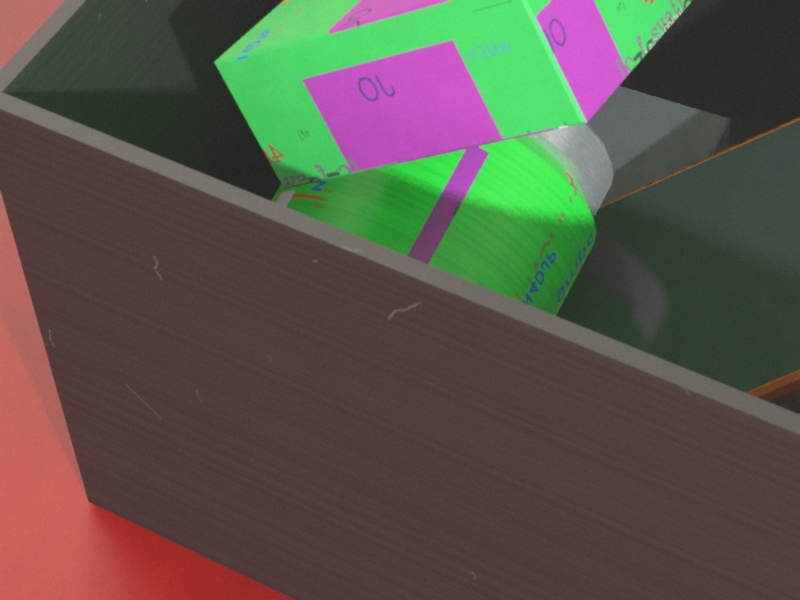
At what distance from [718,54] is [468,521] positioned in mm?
265

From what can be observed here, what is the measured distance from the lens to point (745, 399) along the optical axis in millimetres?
462

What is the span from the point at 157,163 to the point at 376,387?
0.074m

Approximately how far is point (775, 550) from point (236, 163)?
9.02 inches

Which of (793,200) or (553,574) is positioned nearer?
(553,574)

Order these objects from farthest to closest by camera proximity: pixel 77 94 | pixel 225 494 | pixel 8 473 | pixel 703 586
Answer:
pixel 8 473 > pixel 225 494 > pixel 77 94 > pixel 703 586

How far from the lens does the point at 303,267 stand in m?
0.507

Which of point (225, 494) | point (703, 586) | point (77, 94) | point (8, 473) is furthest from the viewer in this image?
point (8, 473)

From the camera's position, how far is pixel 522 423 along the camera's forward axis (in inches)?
19.94

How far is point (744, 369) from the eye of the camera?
62.2cm

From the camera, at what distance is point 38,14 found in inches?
31.24

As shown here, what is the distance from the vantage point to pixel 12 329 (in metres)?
0.704

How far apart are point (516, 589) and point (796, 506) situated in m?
0.109

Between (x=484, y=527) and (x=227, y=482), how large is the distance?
0.284ft

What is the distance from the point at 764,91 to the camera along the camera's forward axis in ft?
2.449

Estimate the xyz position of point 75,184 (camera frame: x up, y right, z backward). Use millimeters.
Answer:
(27, -77, -532)

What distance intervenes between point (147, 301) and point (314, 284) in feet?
0.206

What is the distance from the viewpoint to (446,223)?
57.9 cm

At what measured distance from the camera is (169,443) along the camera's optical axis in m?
0.605

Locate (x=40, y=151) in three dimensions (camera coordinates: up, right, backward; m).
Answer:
(0.035, -0.085, -0.530)

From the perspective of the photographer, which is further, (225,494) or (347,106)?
(225,494)

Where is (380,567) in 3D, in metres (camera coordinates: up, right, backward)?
(-0.071, -0.005, -0.593)

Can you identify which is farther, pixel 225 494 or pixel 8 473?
pixel 8 473
